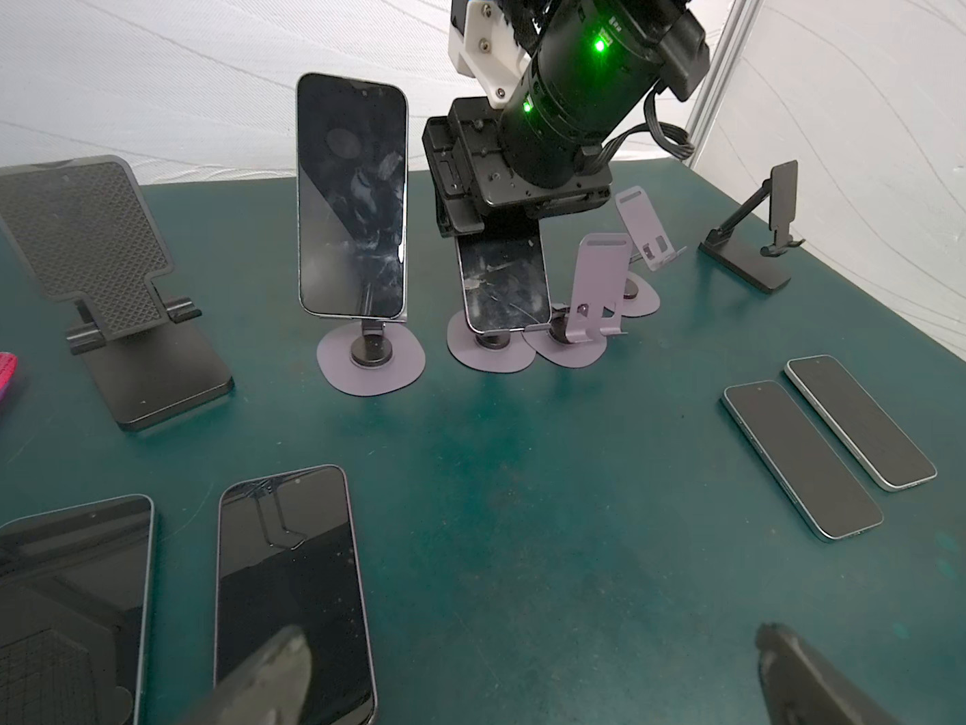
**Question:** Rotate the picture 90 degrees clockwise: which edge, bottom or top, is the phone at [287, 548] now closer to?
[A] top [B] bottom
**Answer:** A

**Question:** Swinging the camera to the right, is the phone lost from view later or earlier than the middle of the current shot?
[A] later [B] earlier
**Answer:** B

